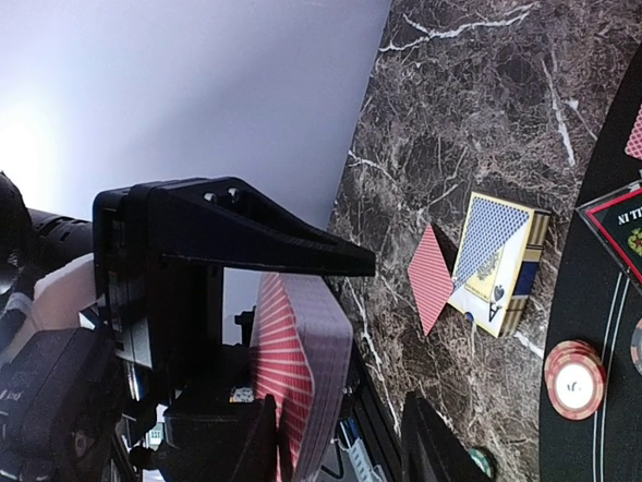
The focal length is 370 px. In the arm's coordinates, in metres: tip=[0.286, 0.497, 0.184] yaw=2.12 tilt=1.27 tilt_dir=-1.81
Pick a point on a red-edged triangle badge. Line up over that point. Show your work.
Red-edged triangle badge: at (630, 218)
Where the gripper would land: (340, 414)
Offset right in the image ≈ 0.019 m
Offset up in the image ≈ 0.072 m
Image right, in the arm's axes = (cos(yaw), sin(yaw)) = (cos(2.12), sin(2.12)) = (-0.522, 0.853)
Image up, in the arm's axes = (-sin(yaw), cos(yaw)) = (-0.853, -0.522)
Move = offset right · image right + offset up · image up = 0.019 · (-0.522, 0.853) + 0.072 · (-0.853, -0.522) = (-0.071, -0.021) m
New position = tip + move = (0.286, 0.497) + (-0.071, -0.021) = (0.215, 0.476) m
Distance to move = √((-0.071)² + (-0.021)²) = 0.074 m
Lined up before the move (within 0.02 m)? 0.074 ≥ 0.02, so no
